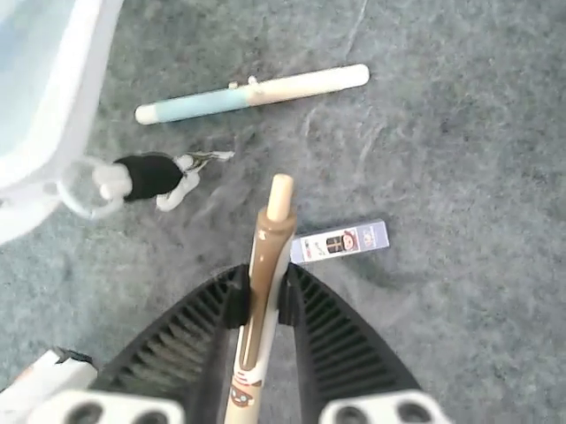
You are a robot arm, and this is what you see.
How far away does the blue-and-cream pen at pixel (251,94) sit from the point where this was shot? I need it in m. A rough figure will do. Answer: 0.23 m
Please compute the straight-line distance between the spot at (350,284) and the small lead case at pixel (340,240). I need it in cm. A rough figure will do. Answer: 3 cm
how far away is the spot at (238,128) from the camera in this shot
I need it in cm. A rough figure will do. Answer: 25 cm
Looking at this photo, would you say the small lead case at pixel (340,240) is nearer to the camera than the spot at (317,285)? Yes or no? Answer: no
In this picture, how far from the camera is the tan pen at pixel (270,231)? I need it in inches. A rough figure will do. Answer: 4 in
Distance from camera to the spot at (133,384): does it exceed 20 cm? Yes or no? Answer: no
